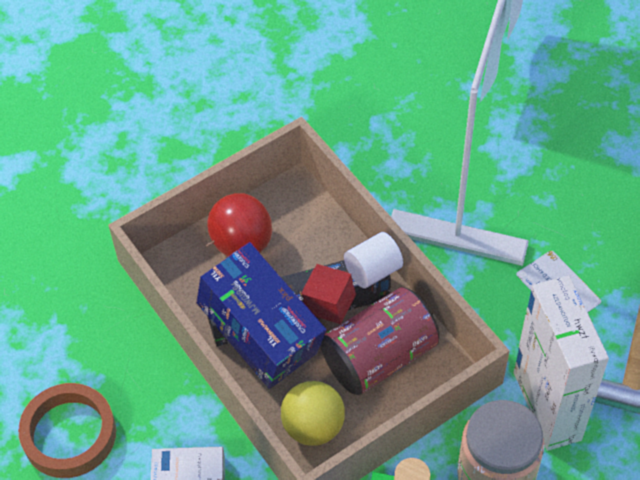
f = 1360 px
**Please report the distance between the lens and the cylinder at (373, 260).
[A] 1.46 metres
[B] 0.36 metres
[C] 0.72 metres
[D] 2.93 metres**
[A] 1.46 metres

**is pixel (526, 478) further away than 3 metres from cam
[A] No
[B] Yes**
[A] No

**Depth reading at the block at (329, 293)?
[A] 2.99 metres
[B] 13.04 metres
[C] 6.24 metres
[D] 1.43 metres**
[D] 1.43 metres

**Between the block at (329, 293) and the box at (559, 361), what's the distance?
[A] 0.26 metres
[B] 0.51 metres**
[A] 0.26 metres

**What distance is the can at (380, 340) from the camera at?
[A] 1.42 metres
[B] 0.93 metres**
[A] 1.42 metres

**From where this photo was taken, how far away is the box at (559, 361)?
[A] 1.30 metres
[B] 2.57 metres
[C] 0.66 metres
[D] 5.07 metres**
[A] 1.30 metres

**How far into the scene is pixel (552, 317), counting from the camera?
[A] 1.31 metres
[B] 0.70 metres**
[A] 1.31 metres

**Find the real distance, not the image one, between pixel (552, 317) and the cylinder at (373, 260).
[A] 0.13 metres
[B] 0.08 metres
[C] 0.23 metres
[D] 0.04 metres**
[C] 0.23 metres

